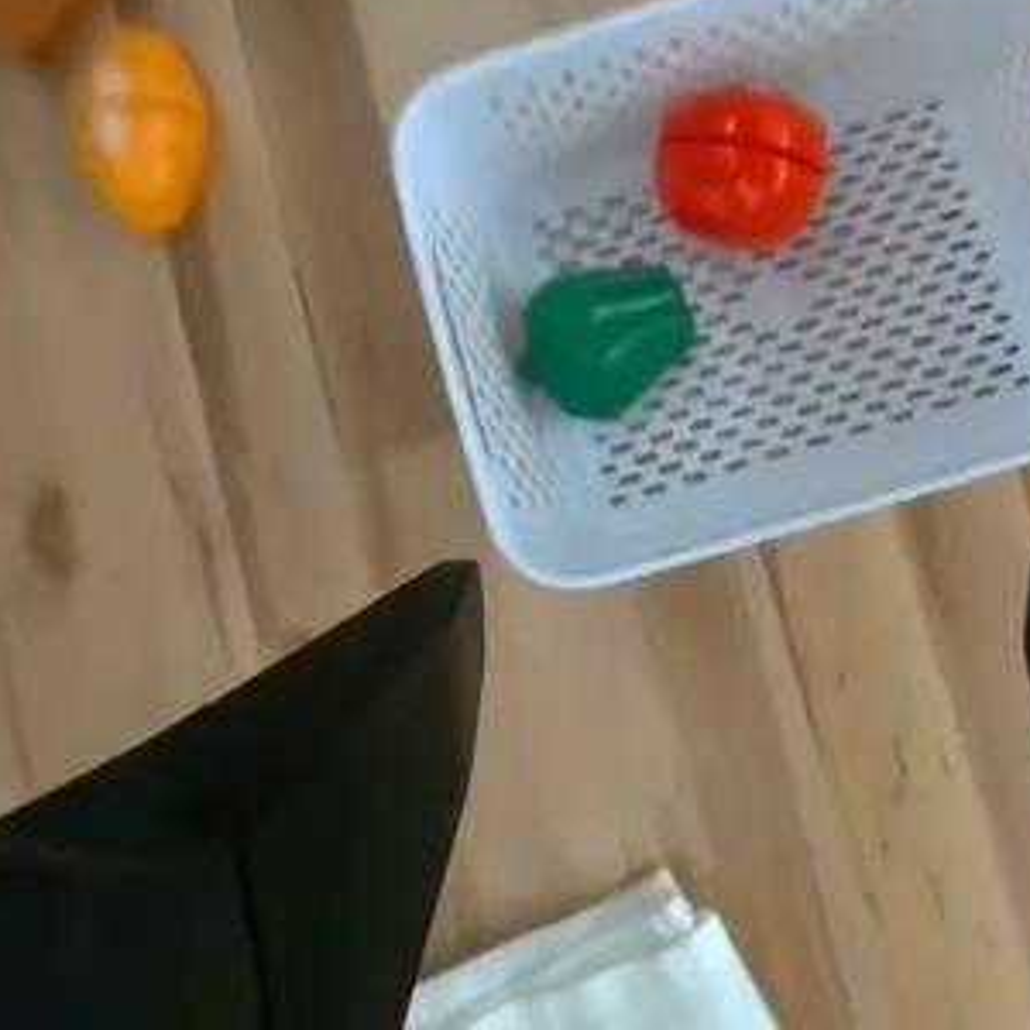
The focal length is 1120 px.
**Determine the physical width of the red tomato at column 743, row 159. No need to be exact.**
5 centimeters

